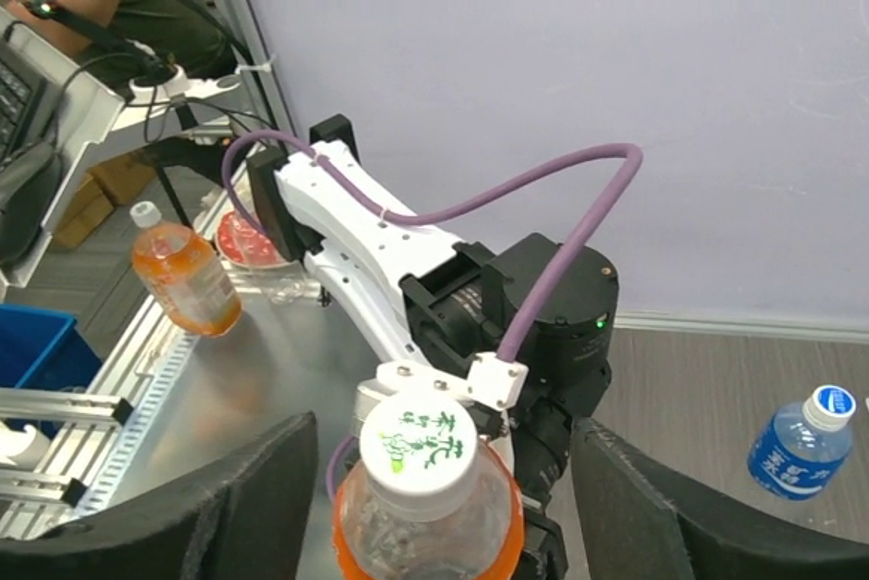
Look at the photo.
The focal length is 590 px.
Query: Suppose the white round screw cap seen at (418, 442) and the bluish-white cap seen at (829, 403) swapped positions. From the camera's view, which side of the white round screw cap seen at (418, 442) would the bluish-white cap seen at (829, 403) sit on, left or right?
Result: Left
Query: To touch the white round screw cap seen at (418, 442) and then the bluish-white cap seen at (829, 403), should the gripper travel to the right or left?
Result: Right
